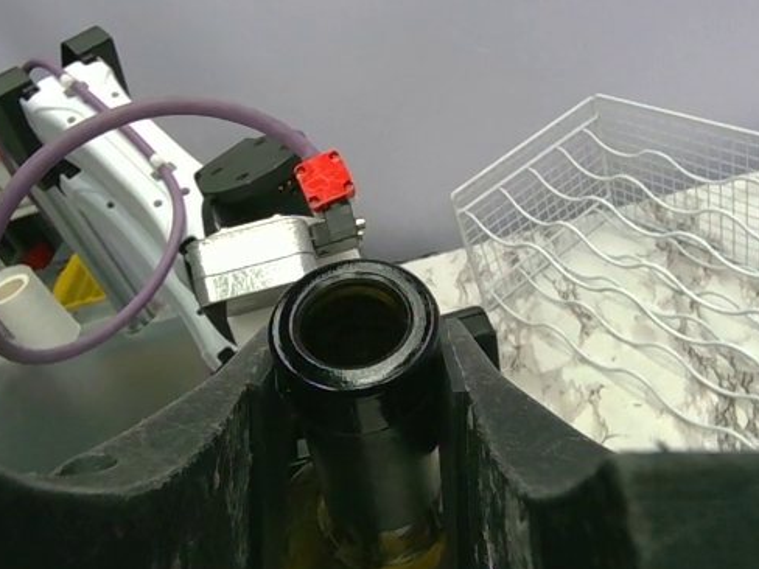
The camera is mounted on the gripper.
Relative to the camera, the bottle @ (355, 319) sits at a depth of 0.13m.
